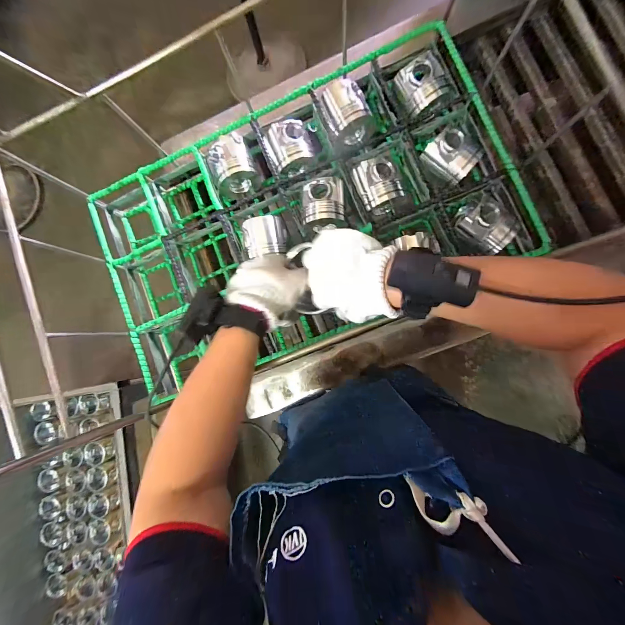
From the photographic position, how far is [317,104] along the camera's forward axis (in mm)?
546

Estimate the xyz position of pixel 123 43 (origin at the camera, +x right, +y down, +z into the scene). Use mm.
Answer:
(-1045, -1485, 1512)

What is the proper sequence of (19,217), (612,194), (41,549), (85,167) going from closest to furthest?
1. (612,194)
2. (41,549)
3. (19,217)
4. (85,167)

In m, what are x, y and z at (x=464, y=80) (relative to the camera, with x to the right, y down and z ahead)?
(0.277, -0.421, 0.497)

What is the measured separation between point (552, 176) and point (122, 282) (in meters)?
0.94

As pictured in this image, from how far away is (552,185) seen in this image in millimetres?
577

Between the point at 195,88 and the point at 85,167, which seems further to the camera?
the point at 85,167

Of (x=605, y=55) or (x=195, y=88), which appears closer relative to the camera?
(x=605, y=55)

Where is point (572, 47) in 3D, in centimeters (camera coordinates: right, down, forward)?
(56.7, -57.7, 59.5)

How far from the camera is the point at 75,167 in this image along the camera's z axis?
168.0 cm

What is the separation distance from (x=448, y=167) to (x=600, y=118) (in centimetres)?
39.1

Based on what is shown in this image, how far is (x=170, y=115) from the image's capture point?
1.59 metres

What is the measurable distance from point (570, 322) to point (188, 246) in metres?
0.69

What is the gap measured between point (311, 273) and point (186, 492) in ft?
0.84

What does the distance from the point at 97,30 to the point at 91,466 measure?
85.37 inches

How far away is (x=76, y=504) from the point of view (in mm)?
1177

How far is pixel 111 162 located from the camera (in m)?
1.83

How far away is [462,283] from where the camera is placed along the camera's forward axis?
218mm

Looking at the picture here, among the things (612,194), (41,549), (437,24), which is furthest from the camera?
(41,549)

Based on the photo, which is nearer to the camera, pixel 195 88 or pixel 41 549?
pixel 41 549

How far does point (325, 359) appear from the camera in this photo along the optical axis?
0.58 metres

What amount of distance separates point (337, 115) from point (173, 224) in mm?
434

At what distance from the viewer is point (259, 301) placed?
0.32m
